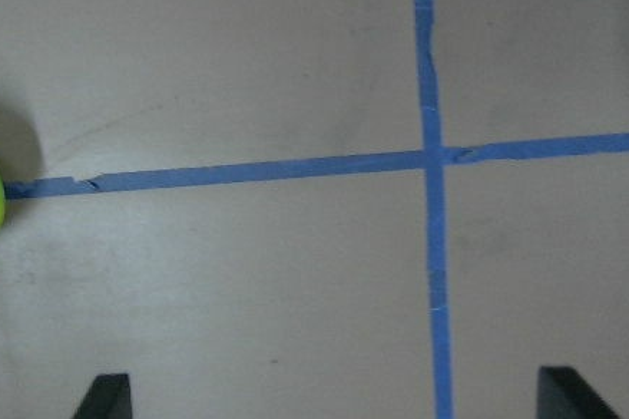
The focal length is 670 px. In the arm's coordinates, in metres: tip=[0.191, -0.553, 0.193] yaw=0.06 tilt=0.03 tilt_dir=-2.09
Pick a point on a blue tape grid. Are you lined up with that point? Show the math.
Blue tape grid: pixel (429, 159)
Where the gripper would land: (310, 204)
Offset right in the picture ≈ 0.062 m
Offset up in the picture ≈ 0.022 m
Picture right, in the arm's axes = (cos(yaw), sin(yaw)) = (cos(0.06), sin(0.06)) = (0.998, 0.060)
Picture up, in the arm's axes = (-sin(yaw), cos(yaw)) = (-0.060, 0.998)
Move = offset right × picture right + offset up × picture up = 0.062 × (0.998, 0.060) + 0.022 × (-0.060, 0.998) = (0.061, 0.026) m
Goal = tip + move = (0.191, -0.553) + (0.061, 0.026) = (0.252, -0.527) m
Distance to move = √(0.061² + 0.026²) = 0.066 m
Lined up (within 0.02 m)? 0.066 ≥ 0.02, so no
